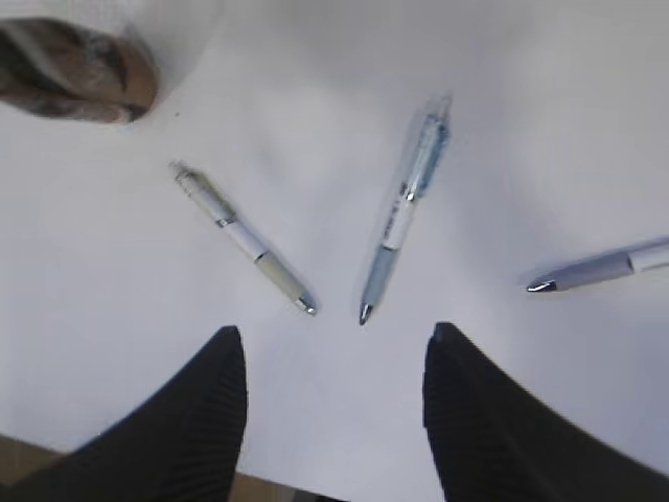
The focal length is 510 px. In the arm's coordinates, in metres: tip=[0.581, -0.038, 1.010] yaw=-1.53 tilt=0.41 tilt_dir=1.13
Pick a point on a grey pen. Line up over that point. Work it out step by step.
Grey pen: at (601, 268)
Spot straight below the gripper: (450, 195)
Offset right in the picture ~ 0.086 m
Offset up in the picture ~ -0.035 m
Picture right, in the arm's axes = (cos(yaw), sin(yaw)) = (cos(-1.53), sin(-1.53)) = (0.041, -0.999)
Picture up, in the arm's axes = (-sin(yaw), cos(yaw)) = (0.999, 0.041)
Move = offset right * picture right + offset up * picture up = 0.086 * (0.041, -0.999) + (-0.035) * (0.999, 0.041) = (-0.031, -0.087) m
New position = tip + move = (0.581, -0.038) + (-0.031, -0.087) = (0.550, -0.125) m
Length of the move = sqrt((-0.031)**2 + (-0.087)**2) = 0.092 m
Already lined up (within 0.02 m)? 0.092 >= 0.02, so no
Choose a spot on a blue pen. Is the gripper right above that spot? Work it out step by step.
Blue pen: at (402, 209)
Spot straight below the gripper: (450, 195)
Offset right in the picture ~ -0.027 m
Offset up in the picture ~ -0.009 m
Picture right, in the arm's axes = (cos(yaw), sin(yaw)) = (cos(-1.53), sin(-1.53)) = (0.041, -0.999)
Picture up, in the arm's axes = (-sin(yaw), cos(yaw)) = (0.999, 0.041)
Move = offset right * picture right + offset up * picture up = -0.027 * (0.041, -0.999) + (-0.009) * (0.999, 0.041) = (-0.010, 0.027) m
New position = tip + move = (0.581, -0.038) + (-0.010, 0.027) = (0.571, -0.011) m
Length of the move = sqrt((-0.010)**2 + 0.027**2) = 0.029 m
Lined up (within 0.02 m)? 0.029 >= 0.02, so no
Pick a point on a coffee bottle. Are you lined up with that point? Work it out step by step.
Coffee bottle: at (73, 72)
Spot straight below the gripper: (450, 195)
Offset right in the picture ~ -0.210 m
Offset up in the picture ~ 0.072 m
Picture right, in the arm's axes = (cos(yaw), sin(yaw)) = (cos(-1.53), sin(-1.53)) = (0.041, -0.999)
Picture up, in the arm's axes = (-sin(yaw), cos(yaw)) = (0.999, 0.041)
Move = offset right * picture right + offset up * picture up = -0.210 * (0.041, -0.999) + 0.072 * (0.999, 0.041) = (0.063, 0.213) m
New position = tip + move = (0.581, -0.038) + (0.063, 0.213) = (0.644, 0.175) m
Length of the move = sqrt(0.063**2 + 0.213**2) = 0.222 m
Lined up (within 0.02 m)? 0.222 >= 0.02, so no
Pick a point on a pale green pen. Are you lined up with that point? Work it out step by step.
Pale green pen: at (241, 237)
Spot straight below the gripper: (450, 195)
Offset right in the picture ~ -0.139 m
Offset up in the picture ~ -0.035 m
Picture right, in the arm's axes = (cos(yaw), sin(yaw)) = (cos(-1.53), sin(-1.53)) = (0.041, -0.999)
Picture up, in the arm's axes = (-sin(yaw), cos(yaw)) = (0.999, 0.041)
Move = offset right * picture right + offset up * picture up = -0.139 * (0.041, -0.999) + (-0.035) * (0.999, 0.041) = (-0.041, 0.137) m
New position = tip + move = (0.581, -0.038) + (-0.041, 0.137) = (0.540, 0.099) m
Length of the move = sqrt((-0.041)**2 + 0.137**2) = 0.143 m
Lined up (within 0.02 m)? 0.143 >= 0.02, so no
